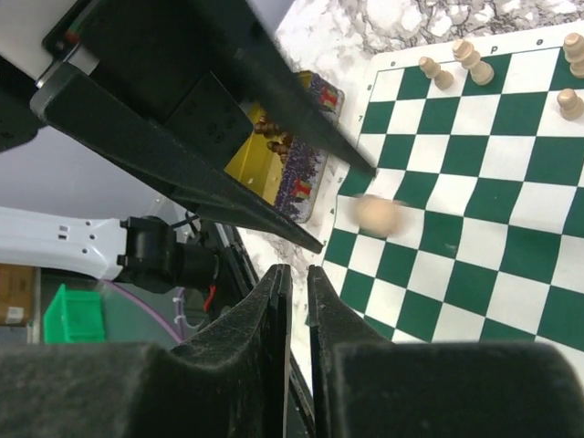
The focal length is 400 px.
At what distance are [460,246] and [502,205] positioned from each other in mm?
47

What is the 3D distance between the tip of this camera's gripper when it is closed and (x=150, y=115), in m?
0.10

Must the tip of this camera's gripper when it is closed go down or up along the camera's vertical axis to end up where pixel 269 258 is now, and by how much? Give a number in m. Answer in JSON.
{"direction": "down", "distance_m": 0.031}

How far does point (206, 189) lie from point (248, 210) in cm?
2.0

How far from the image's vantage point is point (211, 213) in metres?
0.21

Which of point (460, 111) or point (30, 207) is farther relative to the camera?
point (30, 207)

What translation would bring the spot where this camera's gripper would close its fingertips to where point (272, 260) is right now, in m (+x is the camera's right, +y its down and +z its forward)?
(-0.027, 0.033, 0.359)

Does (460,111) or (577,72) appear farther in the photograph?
(460,111)

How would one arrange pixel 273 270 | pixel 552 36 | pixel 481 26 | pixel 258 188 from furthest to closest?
pixel 258 188 → pixel 481 26 → pixel 552 36 → pixel 273 270

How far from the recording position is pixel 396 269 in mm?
365

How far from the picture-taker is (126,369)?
0.03 metres

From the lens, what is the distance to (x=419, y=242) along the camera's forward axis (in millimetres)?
354

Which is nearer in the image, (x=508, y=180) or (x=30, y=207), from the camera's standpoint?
(x=508, y=180)

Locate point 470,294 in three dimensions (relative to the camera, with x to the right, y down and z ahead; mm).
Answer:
(143, 60, 309)

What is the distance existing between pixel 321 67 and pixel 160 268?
33.1 cm

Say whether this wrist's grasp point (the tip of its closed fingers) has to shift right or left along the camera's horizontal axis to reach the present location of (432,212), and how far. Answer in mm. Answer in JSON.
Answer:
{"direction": "right", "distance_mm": 123}

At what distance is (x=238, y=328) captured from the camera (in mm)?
85

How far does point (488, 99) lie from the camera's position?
0.33 m

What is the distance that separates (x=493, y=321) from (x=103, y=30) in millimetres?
302

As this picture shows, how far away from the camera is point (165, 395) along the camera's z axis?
0.04m

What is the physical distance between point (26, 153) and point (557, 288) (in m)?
0.76

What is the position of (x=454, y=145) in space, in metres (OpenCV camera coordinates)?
(0.147, -0.066, 0.350)

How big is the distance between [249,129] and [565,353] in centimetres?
25.2

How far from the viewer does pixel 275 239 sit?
513mm

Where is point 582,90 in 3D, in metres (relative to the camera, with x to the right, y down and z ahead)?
(0.215, -0.095, 0.280)

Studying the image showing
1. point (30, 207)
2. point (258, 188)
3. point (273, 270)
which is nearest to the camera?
point (273, 270)

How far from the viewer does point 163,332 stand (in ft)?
2.22
